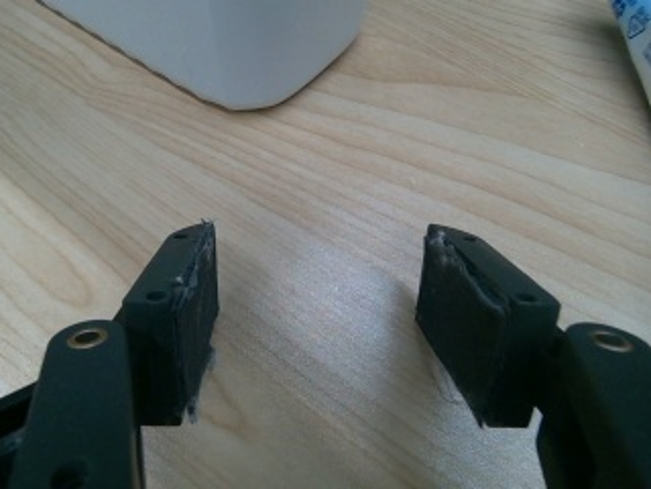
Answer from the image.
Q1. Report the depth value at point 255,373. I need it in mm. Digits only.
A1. 99

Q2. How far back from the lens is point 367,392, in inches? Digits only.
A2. 3.9

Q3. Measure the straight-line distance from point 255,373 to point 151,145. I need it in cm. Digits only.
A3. 7.6

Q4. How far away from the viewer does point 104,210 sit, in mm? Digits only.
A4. 117

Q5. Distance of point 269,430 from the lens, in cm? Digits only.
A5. 9.4

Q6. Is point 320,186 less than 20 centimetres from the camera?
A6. yes

